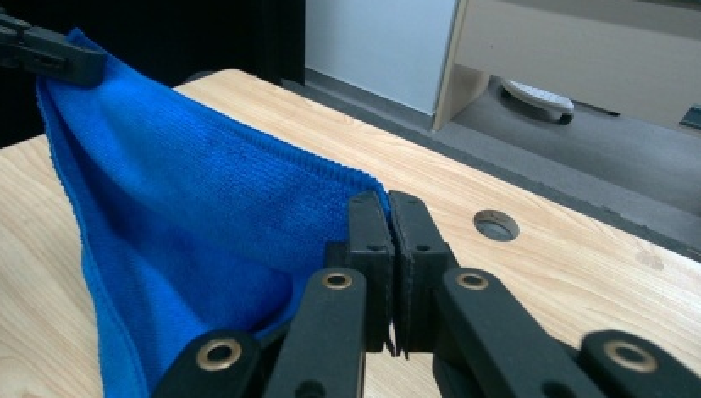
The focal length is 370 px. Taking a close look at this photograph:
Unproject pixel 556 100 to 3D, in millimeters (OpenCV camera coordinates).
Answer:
(975, -465, 1732)

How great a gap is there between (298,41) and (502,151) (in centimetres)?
102.0

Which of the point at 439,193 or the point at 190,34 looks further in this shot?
the point at 190,34

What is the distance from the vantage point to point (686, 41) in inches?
41.23

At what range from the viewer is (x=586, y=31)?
1.173 m

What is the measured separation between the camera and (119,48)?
3.966ft

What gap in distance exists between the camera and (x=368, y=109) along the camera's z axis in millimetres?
1776

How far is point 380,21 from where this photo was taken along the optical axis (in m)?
1.541

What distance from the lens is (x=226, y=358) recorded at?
57mm

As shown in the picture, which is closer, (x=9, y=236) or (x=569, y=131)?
(x=9, y=236)

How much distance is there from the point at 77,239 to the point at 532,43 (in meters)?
1.426

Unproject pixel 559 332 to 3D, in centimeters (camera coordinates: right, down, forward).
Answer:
(17.9, 11.4, 31.3)

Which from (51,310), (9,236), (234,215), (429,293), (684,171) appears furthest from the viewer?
(684,171)

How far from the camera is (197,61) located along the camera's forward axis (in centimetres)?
147.2

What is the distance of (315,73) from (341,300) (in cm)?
194.1

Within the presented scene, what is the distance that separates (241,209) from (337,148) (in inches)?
13.97

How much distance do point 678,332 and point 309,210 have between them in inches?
14.42

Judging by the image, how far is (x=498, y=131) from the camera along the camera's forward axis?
5.572 ft

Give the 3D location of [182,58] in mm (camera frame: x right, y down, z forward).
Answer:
(-650, -543, 1411)

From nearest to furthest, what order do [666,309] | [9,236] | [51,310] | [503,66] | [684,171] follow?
[51,310] < [666,309] < [9,236] < [503,66] < [684,171]

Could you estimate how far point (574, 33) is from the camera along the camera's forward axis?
47.05 inches

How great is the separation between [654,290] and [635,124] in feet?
6.233

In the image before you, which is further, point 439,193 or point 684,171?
point 684,171
